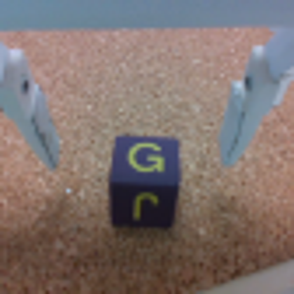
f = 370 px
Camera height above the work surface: 16.9 cm
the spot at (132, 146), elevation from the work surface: 3.5 cm
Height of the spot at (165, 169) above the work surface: 3.5 cm
